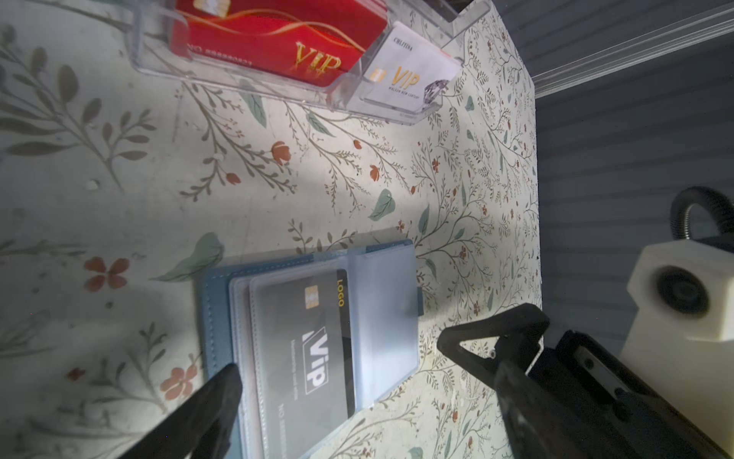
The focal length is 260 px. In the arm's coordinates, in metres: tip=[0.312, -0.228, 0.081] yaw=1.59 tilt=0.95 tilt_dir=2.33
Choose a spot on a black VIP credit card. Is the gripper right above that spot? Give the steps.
Black VIP credit card: pixel (302, 337)
Where the gripper would land: (288, 346)
Offset right in the image ≈ 0.008 m
Offset up in the image ≈ 0.003 m
Image right, in the arm's axes = (cos(yaw), sin(yaw)) = (cos(1.59), sin(1.59)) = (-0.019, 1.000)
Image up, in the arm's axes = (-sin(yaw), cos(yaw)) = (-1.000, -0.019)
Move = offset right × image right + offset up × image up = 0.008 × (-0.019, 1.000) + 0.003 × (-1.000, -0.019) = (-0.003, 0.008) m
New position = tip + move = (0.312, -0.228) + (-0.003, 0.008) = (0.309, -0.220) m
Distance to move = √((-0.003)² + 0.008²) = 0.009 m
Lined up (within 0.02 m)? 0.009 < 0.02, so yes
